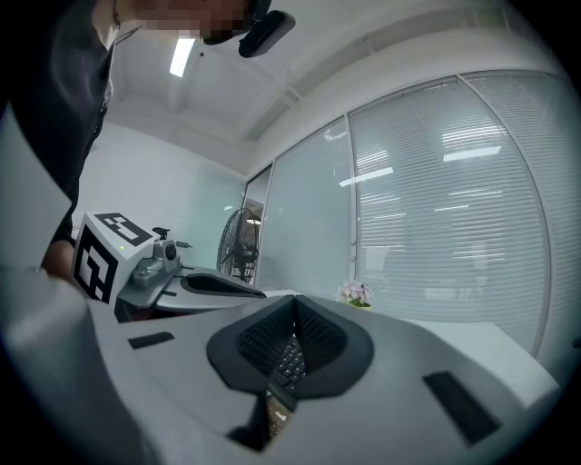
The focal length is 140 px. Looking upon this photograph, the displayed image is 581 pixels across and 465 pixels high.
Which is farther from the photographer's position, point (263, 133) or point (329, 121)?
point (263, 133)

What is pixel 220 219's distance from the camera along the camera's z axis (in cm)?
203.0

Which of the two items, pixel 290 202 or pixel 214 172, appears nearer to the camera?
pixel 290 202

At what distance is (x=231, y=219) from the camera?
119.7cm

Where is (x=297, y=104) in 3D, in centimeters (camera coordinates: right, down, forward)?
(8.3, -188.0, 164.3)

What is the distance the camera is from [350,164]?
859mm

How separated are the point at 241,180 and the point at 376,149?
2.160 m

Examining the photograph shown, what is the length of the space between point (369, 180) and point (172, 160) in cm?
258.5

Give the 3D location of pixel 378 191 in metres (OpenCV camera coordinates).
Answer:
(0.497, -0.220, 0.698)

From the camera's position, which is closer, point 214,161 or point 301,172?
point 301,172

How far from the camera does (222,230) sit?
2.046 meters

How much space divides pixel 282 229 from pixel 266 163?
1.114 meters

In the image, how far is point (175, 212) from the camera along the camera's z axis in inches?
64.41

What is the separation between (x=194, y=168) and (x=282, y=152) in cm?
145.9

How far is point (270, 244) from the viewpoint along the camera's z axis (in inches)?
52.05

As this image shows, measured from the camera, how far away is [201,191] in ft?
6.132

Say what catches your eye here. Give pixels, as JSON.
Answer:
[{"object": "keys", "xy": [291, 358]}]

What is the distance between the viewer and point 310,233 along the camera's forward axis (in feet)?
3.313
